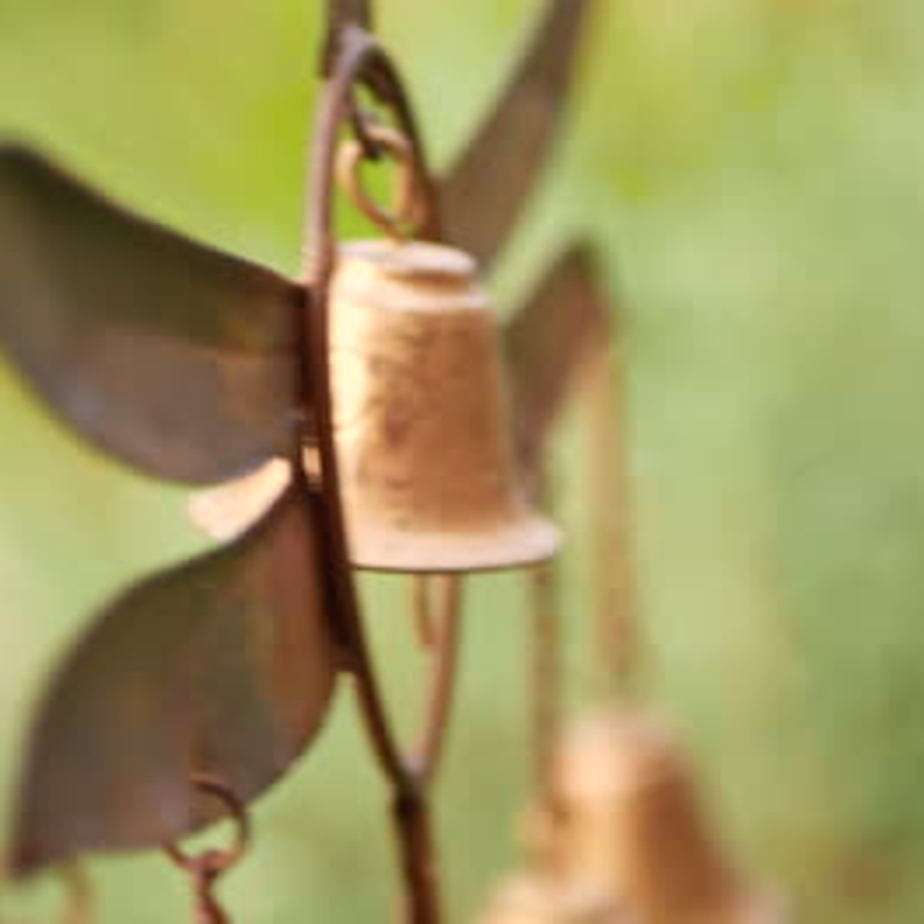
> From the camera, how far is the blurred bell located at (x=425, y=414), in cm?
Approximately 32.8 centimeters.
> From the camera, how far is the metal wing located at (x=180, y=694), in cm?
Approximately 28.2 centimeters.
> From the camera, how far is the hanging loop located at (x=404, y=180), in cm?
Approximately 34.0 centimeters.
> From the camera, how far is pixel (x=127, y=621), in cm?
Approximately 27.5 centimeters.
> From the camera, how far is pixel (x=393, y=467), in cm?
Approximately 32.6 centimeters.
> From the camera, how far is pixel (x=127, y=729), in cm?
Approximately 27.2 centimeters.
